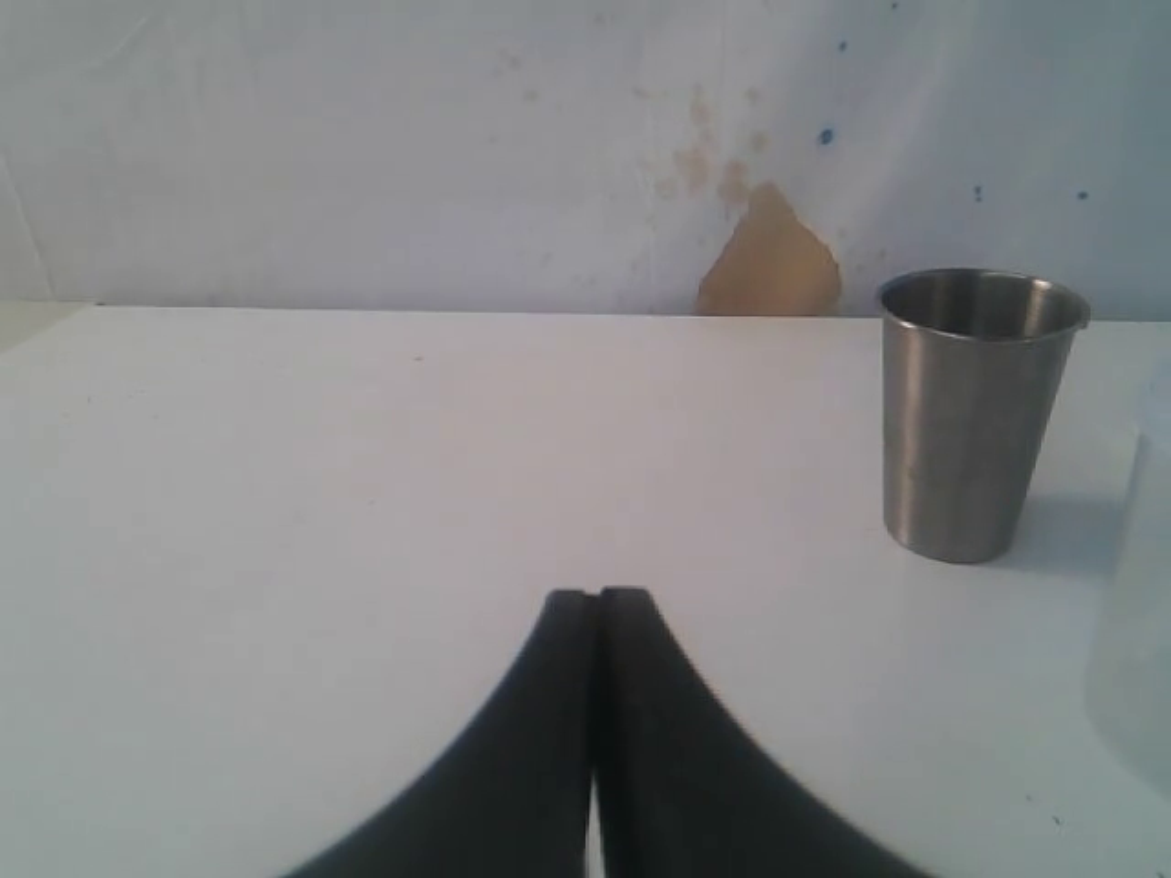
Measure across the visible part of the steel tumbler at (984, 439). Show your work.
True span ≈ 14.4 cm
Edges: (984, 269), (984, 562)
Span in pixels = 562 − 269 = 293 px
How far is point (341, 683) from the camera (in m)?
0.376
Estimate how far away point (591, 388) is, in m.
0.617
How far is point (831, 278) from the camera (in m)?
0.707
